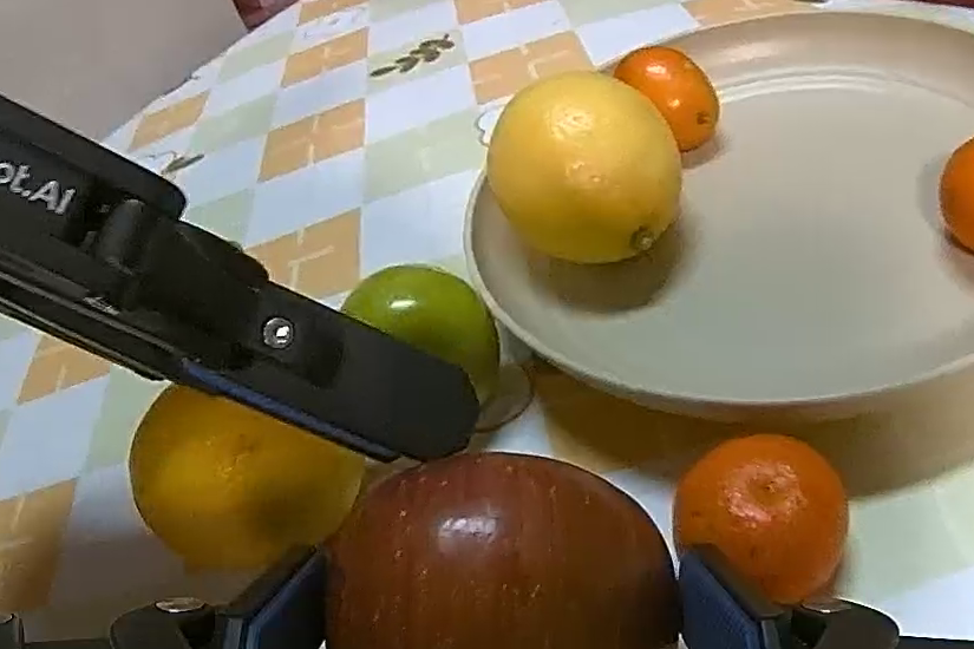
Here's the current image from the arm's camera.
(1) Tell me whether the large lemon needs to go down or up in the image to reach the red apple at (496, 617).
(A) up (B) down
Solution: B
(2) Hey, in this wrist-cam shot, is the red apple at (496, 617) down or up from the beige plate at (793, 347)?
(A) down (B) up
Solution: A
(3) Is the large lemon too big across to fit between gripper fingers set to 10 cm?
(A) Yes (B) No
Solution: B
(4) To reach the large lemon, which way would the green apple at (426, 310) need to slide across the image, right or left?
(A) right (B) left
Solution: A
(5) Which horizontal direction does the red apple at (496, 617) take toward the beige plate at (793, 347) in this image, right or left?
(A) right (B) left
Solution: A
